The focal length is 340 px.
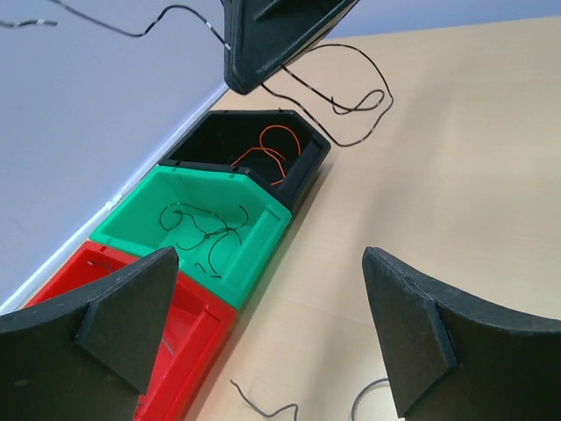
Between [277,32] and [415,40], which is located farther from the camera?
[415,40]

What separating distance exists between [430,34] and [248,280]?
579 mm

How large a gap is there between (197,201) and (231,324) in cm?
16.7

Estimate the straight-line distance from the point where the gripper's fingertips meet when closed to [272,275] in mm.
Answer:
216

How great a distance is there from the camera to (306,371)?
0.284 m

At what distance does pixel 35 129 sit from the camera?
0.467m

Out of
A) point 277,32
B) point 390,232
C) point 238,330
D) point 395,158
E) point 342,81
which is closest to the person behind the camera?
point 277,32

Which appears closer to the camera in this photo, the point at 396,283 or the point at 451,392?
the point at 451,392

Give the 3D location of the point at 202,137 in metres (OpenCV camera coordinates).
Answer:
(-0.113, -0.109, 0.479)

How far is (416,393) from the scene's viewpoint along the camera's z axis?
92 millimetres

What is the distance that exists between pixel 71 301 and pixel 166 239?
1.206 feet

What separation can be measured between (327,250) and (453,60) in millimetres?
404

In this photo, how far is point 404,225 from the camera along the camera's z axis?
1.163 feet

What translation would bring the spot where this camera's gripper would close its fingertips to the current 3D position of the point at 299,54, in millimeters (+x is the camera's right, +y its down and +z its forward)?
(15, -104, 38)

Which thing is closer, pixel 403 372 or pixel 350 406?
pixel 403 372

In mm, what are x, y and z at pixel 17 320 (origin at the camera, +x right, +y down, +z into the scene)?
(-56, 22, 72)

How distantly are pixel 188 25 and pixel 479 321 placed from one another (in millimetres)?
737

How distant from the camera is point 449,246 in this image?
0.324 meters

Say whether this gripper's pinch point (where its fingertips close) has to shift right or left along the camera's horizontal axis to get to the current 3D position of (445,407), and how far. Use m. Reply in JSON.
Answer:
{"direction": "right", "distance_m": 0.044}

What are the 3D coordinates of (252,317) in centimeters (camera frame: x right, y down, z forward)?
(-3.0, 10.0, 33.3)

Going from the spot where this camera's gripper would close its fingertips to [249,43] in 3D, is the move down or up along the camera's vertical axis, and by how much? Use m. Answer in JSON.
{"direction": "up", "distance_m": 0.100}

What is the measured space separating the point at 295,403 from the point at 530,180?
1.036 ft

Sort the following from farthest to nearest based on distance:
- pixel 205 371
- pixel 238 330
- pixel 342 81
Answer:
pixel 342 81, pixel 238 330, pixel 205 371

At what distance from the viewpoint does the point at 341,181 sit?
0.428m

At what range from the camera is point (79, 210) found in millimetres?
537

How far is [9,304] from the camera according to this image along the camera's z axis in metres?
0.462

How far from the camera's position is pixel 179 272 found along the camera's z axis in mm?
298
